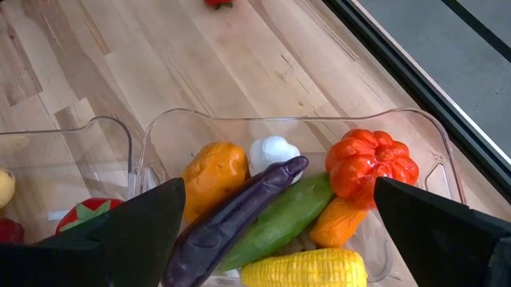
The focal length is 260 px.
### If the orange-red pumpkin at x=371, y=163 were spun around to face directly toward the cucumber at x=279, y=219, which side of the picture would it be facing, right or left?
left

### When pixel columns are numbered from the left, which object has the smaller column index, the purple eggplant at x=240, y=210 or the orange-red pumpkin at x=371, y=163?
the purple eggplant

